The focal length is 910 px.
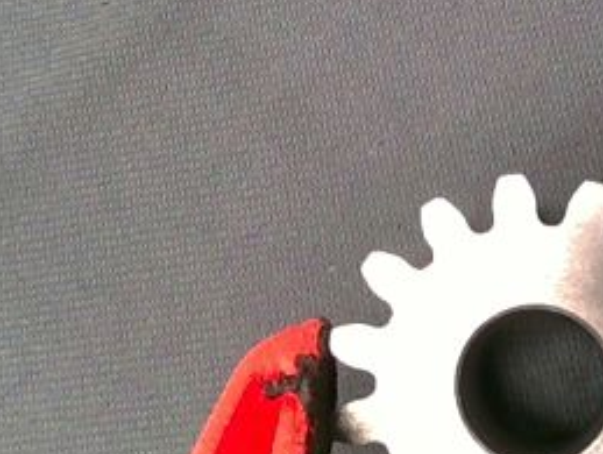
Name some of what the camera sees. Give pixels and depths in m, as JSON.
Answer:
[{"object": "silvery planetary gear", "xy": [541, 387], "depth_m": 0.096}]

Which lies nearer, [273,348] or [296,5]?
[273,348]

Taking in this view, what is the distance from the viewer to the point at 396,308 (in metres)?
0.094

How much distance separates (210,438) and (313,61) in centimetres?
5.7

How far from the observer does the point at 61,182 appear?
129 millimetres

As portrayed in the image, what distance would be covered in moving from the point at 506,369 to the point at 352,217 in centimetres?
2.8

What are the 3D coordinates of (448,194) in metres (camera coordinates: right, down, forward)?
(0.018, -0.004, 0.111)

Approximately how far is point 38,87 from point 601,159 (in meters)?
0.078

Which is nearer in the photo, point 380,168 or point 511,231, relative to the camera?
point 511,231

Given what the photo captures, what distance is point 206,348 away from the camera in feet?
0.391

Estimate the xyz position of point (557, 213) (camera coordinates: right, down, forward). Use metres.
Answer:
(0.031, -0.002, 0.106)

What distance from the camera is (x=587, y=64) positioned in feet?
0.354

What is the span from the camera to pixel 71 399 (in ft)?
0.408

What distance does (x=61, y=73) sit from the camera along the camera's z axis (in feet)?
0.430

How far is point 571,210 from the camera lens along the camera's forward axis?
0.305 ft

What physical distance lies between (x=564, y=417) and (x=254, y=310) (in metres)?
0.041

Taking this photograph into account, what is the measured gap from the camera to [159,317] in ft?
0.400
